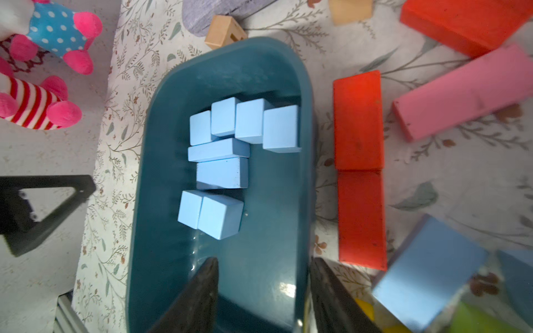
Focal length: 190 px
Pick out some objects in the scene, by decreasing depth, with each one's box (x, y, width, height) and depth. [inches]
- wooden block: [205, 15, 43, 34]; 7.6 in
- light blue block: [190, 110, 30, 36]; 7.4 in
- light blue block: [178, 190, 31, 39]; 7.3 in
- light blue block: [197, 157, 51, 33]; 7.0 in
- teal plastic bin: [126, 37, 190, 296]; 6.9 in
- light blue block: [211, 97, 29, 40]; 6.8 in
- light blue block: [188, 138, 62, 24]; 6.8 in
- light blue block: [198, 195, 46, 45]; 6.6 in
- light blue block: [235, 99, 38, 45]; 6.3 in
- light blue block: [263, 105, 38, 48]; 5.7 in
- wooden block: [338, 171, 49, 99]; 5.0 in
- wooden block: [333, 71, 51, 100]; 4.8 in
- light blue block: [373, 215, 115, 118]; 4.3 in

